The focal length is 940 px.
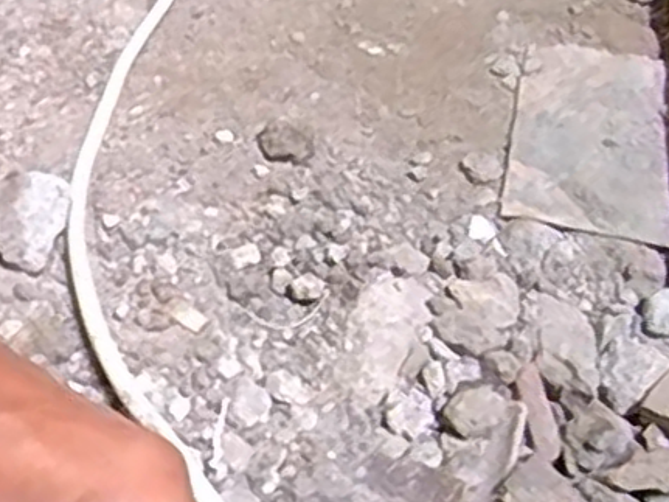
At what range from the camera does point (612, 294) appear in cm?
45.8

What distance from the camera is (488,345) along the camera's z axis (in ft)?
1.403

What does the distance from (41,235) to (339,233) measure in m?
0.146

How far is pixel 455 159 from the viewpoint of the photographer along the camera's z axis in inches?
20.49

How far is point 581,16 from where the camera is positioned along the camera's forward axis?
619mm

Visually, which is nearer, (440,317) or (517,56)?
(440,317)

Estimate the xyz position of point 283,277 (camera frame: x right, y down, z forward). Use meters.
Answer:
(-0.025, 0.013, 0.461)

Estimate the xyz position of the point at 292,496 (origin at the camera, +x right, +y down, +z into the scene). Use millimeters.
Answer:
(-17, 98, 377)

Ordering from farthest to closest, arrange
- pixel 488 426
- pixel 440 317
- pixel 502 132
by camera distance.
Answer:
pixel 502 132
pixel 440 317
pixel 488 426

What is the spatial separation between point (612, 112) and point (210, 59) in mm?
250

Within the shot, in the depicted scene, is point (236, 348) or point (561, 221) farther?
point (561, 221)

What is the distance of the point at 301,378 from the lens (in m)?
0.415

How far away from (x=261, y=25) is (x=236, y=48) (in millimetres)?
29

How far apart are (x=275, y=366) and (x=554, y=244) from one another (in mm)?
158

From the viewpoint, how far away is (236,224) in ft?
1.595

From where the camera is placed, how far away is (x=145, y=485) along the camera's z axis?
0.236 meters

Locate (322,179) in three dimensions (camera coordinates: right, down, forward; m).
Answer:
(-0.007, -0.039, 0.510)

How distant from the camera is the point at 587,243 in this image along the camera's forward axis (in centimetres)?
47.4

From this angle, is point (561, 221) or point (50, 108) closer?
point (561, 221)

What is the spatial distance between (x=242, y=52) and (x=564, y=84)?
0.203 meters

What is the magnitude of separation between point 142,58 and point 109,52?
0.024 metres

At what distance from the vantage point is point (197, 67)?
0.589 meters

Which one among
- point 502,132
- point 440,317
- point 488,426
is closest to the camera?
point 488,426
